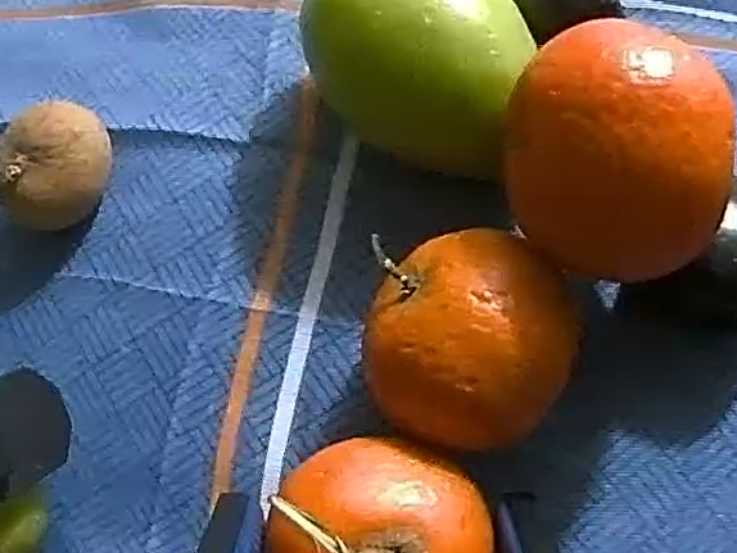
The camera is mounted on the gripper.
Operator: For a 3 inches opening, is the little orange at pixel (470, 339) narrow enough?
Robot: Yep
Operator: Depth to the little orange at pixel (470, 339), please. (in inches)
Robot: Maybe 4.4 inches.
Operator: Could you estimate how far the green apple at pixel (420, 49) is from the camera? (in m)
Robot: Close to 0.128 metres.
